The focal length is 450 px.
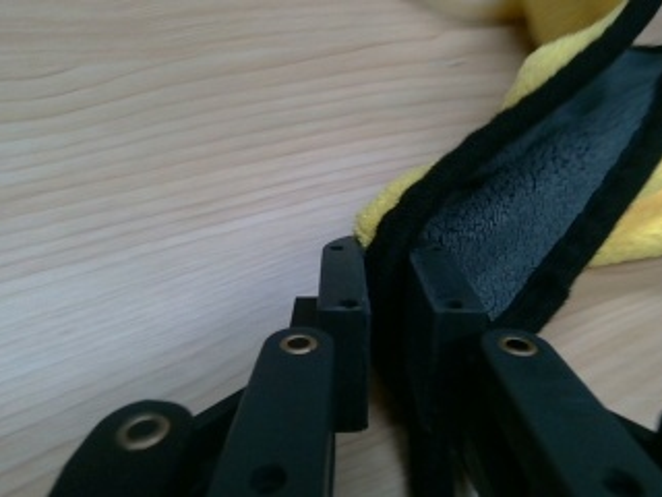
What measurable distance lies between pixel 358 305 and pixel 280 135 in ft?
0.322

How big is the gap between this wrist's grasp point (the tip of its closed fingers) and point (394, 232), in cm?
1.8

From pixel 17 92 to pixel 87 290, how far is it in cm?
7.6

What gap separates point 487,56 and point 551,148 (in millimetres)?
113

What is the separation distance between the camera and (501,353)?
6.8 centimetres

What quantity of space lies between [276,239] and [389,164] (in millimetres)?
54

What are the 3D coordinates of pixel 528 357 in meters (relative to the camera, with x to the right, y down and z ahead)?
(0.030, 0.016, 0.067)

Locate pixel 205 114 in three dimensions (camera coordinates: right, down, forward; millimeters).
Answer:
(-43, -46, 156)

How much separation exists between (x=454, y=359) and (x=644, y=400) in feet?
0.322

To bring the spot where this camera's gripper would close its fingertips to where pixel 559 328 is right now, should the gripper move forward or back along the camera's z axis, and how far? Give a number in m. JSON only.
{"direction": "forward", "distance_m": 0.028}

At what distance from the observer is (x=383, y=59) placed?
0.643ft

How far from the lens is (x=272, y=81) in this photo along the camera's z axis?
0.172m

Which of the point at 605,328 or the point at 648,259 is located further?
the point at 648,259

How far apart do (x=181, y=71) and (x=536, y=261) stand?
137 millimetres

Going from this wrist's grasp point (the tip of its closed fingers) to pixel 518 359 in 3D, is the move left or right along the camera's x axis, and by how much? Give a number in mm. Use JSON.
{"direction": "right", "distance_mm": 17}

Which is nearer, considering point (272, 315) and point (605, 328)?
point (272, 315)

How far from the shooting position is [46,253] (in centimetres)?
12.0

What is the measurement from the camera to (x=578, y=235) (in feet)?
0.353

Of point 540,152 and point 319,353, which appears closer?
point 319,353

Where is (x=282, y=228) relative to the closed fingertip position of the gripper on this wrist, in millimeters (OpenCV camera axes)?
(-26, -14, 25)

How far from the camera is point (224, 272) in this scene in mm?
127

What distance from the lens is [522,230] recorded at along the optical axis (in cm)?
11.6

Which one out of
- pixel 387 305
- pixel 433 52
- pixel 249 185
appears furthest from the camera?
pixel 433 52

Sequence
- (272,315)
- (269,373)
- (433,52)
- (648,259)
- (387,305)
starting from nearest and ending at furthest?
(269,373)
(387,305)
(272,315)
(648,259)
(433,52)

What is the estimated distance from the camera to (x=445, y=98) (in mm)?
190

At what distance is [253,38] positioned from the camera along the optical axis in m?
0.184

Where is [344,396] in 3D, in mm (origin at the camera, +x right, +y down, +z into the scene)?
(2, 26, 79)
